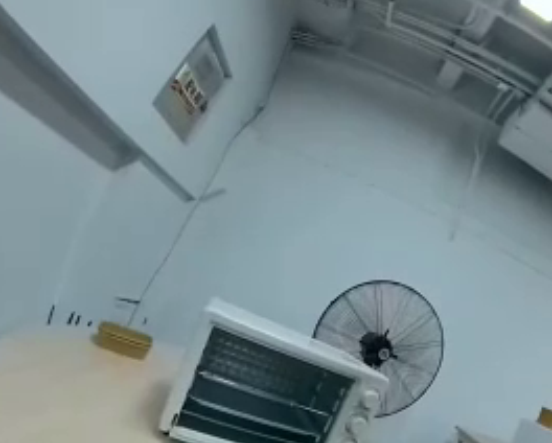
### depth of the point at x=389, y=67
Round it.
Around 251 cm.

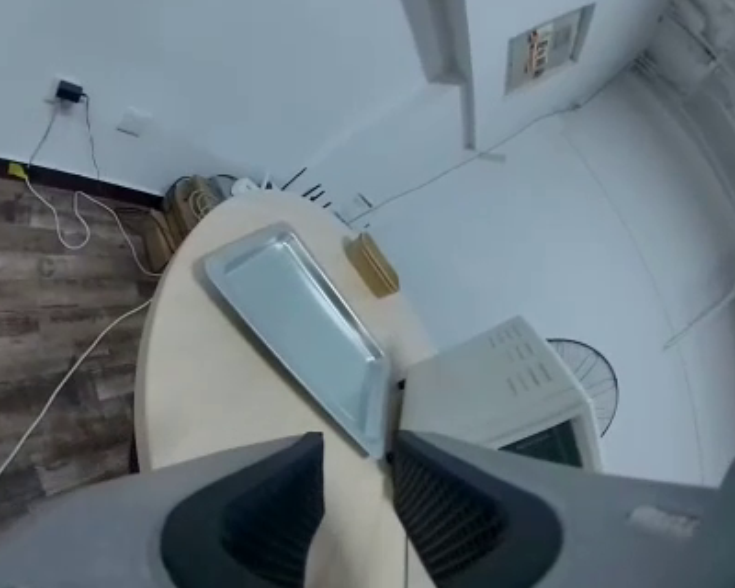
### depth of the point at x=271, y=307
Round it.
Around 32 cm.

